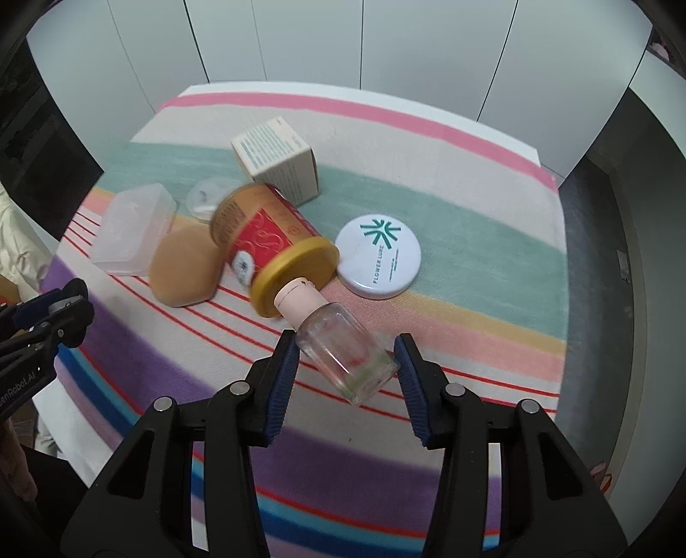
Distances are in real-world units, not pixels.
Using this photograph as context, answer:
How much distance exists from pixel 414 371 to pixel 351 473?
3.77 inches

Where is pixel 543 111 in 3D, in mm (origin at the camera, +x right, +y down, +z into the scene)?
(674, -534, 572)

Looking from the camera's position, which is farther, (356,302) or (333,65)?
(333,65)

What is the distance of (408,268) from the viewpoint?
0.160m

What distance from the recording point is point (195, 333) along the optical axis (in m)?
0.158

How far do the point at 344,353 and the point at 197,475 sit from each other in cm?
14.3

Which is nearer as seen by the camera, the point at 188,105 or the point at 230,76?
the point at 188,105

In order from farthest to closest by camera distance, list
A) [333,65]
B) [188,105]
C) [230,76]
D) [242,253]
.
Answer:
[230,76], [333,65], [188,105], [242,253]

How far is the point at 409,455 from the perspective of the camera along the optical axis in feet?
0.418

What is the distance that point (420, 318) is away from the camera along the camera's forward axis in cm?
16.2

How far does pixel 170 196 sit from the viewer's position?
0.192 m

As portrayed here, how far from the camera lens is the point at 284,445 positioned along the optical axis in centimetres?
13.1

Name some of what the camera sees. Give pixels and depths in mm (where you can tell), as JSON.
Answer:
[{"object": "clear glass bottle", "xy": [343, 356]}, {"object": "white round compact", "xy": [377, 262], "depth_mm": 160}]

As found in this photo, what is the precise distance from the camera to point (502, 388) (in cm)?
14.1

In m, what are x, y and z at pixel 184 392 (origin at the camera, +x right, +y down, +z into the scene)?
(-0.108, 0.082, 0.141)

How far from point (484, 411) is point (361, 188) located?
18.0 cm

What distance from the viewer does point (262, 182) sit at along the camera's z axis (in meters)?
0.151

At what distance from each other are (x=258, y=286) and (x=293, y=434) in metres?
0.092
